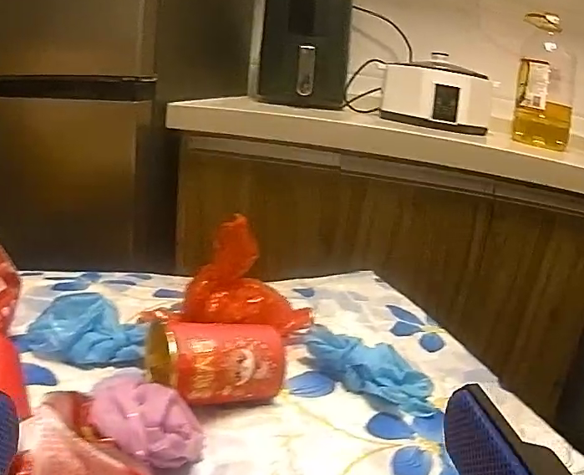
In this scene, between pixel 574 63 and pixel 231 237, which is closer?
pixel 231 237

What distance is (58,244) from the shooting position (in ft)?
3.124

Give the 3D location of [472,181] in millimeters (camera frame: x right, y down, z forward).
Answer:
(331, -102, 901)

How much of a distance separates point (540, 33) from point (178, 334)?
1.200m

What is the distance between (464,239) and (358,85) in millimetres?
585

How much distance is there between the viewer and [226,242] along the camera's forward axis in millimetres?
393

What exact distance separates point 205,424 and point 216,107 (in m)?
0.766

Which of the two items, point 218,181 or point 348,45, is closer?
point 218,181

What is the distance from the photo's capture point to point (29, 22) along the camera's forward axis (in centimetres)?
82.7

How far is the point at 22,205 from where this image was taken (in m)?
0.943

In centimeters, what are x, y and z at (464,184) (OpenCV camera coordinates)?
(31.7, -9.7, 90.6)

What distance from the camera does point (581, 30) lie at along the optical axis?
123.9 cm

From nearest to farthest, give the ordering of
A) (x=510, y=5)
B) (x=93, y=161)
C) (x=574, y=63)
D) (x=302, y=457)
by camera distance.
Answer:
(x=302, y=457), (x=93, y=161), (x=574, y=63), (x=510, y=5)

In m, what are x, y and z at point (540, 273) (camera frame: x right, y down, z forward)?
(0.485, 0.066, 0.918)

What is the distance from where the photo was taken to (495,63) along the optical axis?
131.6cm

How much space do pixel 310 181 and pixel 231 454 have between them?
0.710m

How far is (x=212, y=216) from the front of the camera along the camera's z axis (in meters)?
1.018

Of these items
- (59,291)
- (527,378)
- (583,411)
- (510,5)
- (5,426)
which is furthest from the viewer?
(510,5)

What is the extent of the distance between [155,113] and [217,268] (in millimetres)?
600

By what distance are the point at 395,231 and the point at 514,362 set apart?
0.379 metres

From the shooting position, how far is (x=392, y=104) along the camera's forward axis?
3.790 ft

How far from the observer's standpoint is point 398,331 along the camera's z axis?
522 millimetres

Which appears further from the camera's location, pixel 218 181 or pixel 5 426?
pixel 218 181
